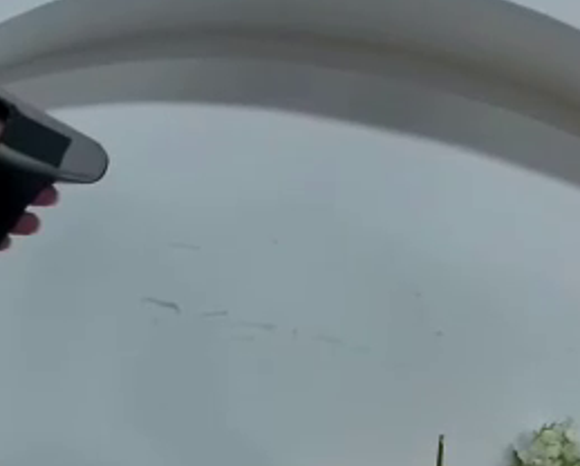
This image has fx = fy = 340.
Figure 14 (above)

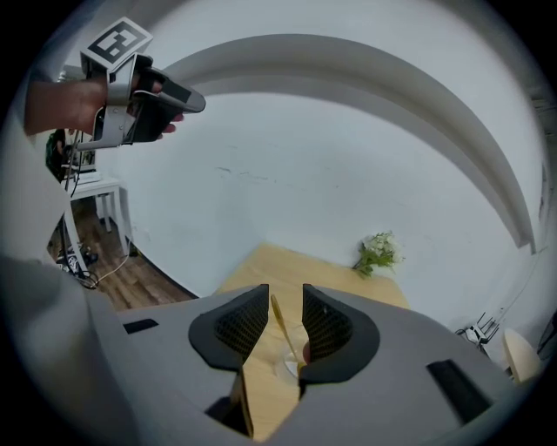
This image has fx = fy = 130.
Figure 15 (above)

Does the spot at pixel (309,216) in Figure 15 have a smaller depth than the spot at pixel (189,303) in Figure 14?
yes

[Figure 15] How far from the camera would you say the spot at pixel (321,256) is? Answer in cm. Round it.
51 cm

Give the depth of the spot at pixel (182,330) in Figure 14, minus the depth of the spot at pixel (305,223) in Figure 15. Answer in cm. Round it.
8 cm

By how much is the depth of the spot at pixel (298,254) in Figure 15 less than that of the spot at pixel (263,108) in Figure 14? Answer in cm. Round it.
10 cm

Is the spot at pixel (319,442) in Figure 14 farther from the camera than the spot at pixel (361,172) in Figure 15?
yes

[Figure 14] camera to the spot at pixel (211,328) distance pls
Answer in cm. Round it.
56 cm

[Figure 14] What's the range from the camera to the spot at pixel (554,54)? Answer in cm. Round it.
41 cm

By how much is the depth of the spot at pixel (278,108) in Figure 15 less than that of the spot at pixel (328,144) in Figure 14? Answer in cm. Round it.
17 cm

